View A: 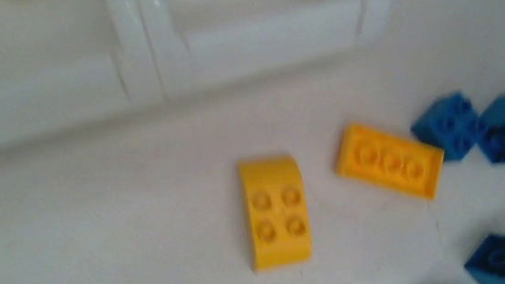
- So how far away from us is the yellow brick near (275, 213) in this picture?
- 18.9 centimeters
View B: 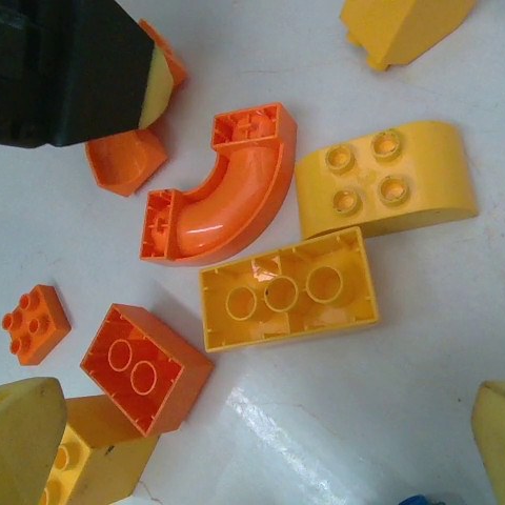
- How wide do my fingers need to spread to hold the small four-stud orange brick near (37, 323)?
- 3.5 centimeters
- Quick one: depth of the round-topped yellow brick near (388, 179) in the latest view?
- 13.4 centimeters
